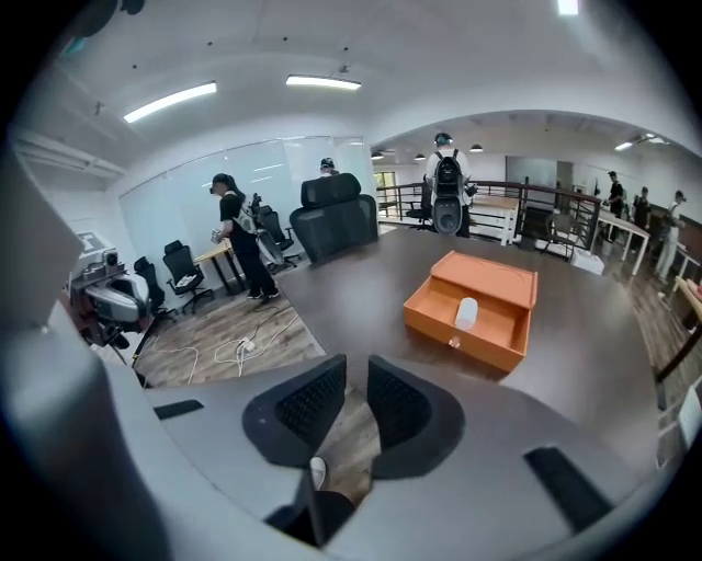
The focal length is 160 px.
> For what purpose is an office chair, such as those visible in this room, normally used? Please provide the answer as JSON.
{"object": "office chair", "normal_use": "sitting at a desk or table"}
> Find the depth of pixel (304, 150).
293 centimeters
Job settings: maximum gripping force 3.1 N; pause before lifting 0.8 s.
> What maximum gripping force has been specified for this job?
3.1 N
> camera to pixel (248, 189) longer than camera to pixel (432, 243)?
yes
> Need to know if pixel (284, 302) is further from the camera than the box located at (488, 278).
yes
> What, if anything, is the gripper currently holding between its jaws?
Nothing; the jaws are empty.
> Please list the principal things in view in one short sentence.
The photo shows a dark table with an open orange box containing a white object, along with office chairs, several people, desks, cables and ceiling lights.
> How far is the box located at (488, 278) away from pixel (284, 302)?
205 centimeters
